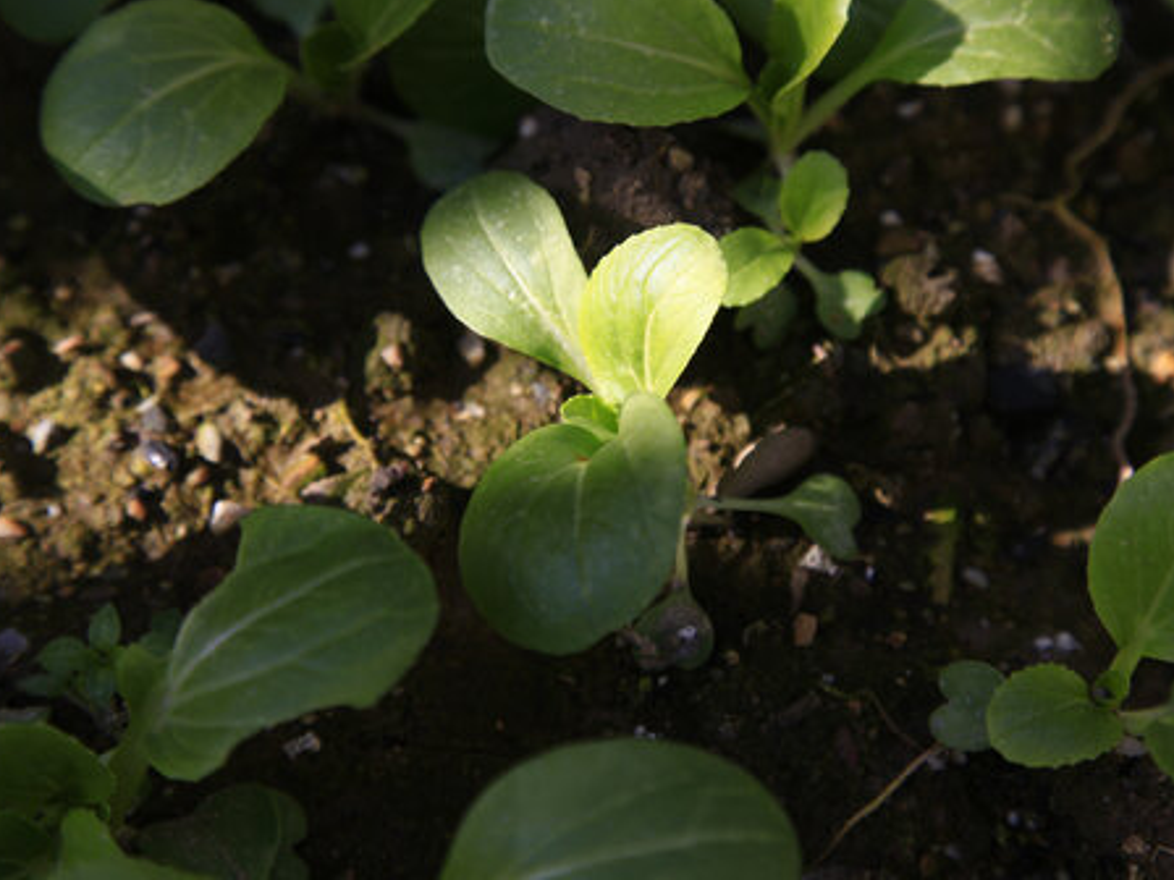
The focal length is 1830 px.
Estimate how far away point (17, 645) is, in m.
0.260
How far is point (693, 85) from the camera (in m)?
0.266
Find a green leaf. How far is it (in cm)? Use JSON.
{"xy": [289, 635], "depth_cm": 22.3}
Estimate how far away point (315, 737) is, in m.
0.253
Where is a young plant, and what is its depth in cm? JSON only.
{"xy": [611, 441], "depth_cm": 23.5}
